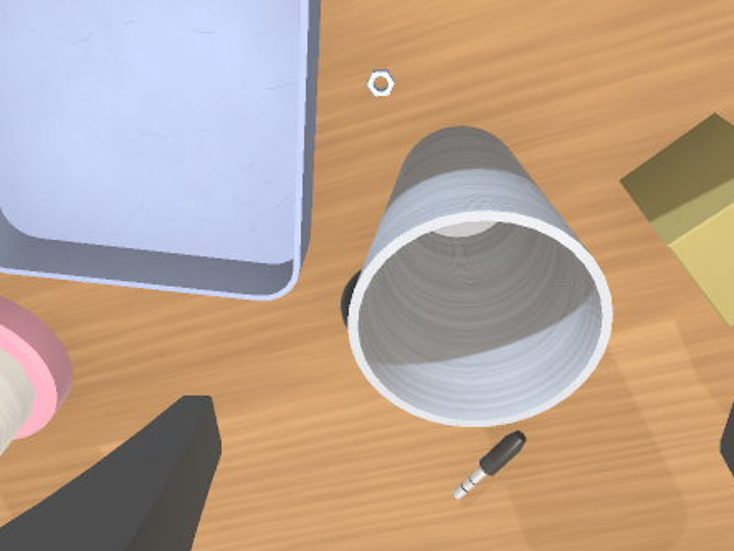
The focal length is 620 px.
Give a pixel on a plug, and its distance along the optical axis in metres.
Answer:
(493,462), 0.350 metres

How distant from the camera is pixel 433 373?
0.703 ft

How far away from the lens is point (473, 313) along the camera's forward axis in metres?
0.241

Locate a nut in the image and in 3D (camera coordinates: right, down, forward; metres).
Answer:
[377, 90], at (0.005, -0.076, 0.255)

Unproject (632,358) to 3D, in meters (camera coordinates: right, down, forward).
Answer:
(0.141, 0.044, 0.319)

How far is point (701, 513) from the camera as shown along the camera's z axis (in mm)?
376

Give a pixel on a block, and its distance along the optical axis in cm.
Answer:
[733, 217], 20.7 cm

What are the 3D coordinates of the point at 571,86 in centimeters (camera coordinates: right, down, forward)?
(8.5, -7.8, 25.1)

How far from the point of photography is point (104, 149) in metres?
0.279

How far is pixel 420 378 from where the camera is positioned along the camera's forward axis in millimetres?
210

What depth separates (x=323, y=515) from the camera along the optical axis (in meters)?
0.399

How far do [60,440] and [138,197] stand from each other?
0.584 feet

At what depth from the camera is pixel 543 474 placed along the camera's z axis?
36.7 cm

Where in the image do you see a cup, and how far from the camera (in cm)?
[475, 290], 25.3 cm

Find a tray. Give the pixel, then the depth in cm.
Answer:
[109, 90], 26.5 cm

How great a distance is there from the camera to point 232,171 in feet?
0.916
